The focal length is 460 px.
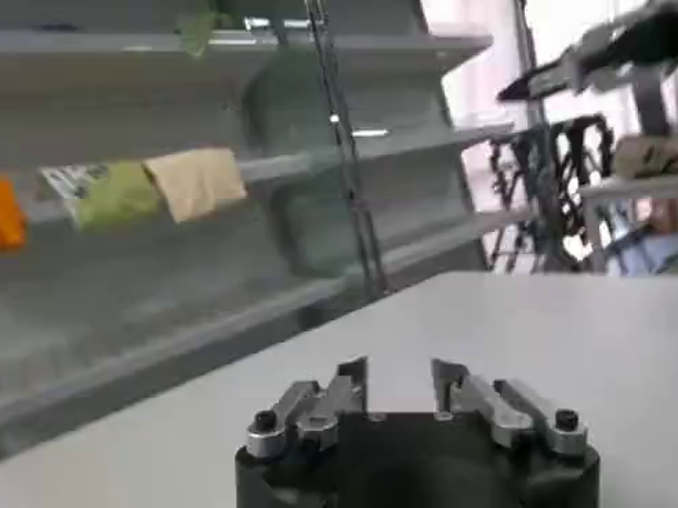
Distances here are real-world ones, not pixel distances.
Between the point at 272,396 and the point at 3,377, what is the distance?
0.972 meters

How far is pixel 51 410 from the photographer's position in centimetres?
125.9

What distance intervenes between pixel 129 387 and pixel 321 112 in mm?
954

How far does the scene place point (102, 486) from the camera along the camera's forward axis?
15.00 inches

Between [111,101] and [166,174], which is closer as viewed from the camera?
[166,174]

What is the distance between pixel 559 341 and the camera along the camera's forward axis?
0.429 meters

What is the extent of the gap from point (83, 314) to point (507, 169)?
1850 mm

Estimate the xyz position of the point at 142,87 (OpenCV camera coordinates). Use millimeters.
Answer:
(-555, -474, 1346)

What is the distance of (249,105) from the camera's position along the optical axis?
5.136ft

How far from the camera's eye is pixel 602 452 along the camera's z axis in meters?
0.263

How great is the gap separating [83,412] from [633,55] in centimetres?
146.7

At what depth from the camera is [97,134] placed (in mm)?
1380

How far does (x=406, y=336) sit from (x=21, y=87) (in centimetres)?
117.2

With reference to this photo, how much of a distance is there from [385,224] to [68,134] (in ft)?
3.656

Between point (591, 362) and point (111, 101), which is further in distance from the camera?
point (111, 101)

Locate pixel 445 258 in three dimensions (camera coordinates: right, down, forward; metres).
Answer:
(0.475, 0.022, 1.994)

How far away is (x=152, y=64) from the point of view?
118.7cm

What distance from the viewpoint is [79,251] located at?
1.325 meters

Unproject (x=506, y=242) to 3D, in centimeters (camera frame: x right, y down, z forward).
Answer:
(84.5, -5.9, 224.1)

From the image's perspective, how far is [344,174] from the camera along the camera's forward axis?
122.9cm

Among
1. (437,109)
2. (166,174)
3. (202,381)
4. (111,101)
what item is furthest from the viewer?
(437,109)

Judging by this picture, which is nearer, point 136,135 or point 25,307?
point 25,307

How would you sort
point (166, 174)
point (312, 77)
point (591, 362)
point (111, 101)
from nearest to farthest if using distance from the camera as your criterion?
point (591, 362) → point (166, 174) → point (312, 77) → point (111, 101)
